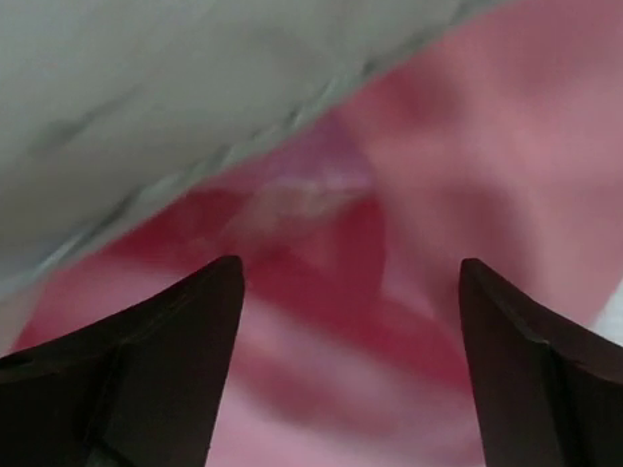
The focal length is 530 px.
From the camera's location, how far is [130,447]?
0.287 ft

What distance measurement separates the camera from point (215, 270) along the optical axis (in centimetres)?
13.3

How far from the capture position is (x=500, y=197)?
0.179 meters

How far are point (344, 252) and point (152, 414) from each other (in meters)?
0.111

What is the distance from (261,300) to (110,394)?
121 mm

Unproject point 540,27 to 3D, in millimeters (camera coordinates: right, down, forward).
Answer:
(83, -75, 179)

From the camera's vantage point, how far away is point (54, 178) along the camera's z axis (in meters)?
0.186

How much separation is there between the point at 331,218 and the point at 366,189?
0.68 inches

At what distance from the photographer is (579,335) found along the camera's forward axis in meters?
0.087

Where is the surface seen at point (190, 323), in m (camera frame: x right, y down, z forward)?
(-0.024, 0.018, 0.113)

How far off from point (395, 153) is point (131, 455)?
12.8cm

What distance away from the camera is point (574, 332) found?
8.9 cm

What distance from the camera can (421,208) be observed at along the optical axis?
18.4 centimetres

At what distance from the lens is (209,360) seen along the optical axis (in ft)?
0.413

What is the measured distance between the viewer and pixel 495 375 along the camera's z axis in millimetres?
105

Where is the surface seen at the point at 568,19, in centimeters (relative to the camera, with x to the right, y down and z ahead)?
(9.4, -7.8, 17.8)

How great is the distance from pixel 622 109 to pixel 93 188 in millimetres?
194

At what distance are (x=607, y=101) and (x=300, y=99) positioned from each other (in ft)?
0.373
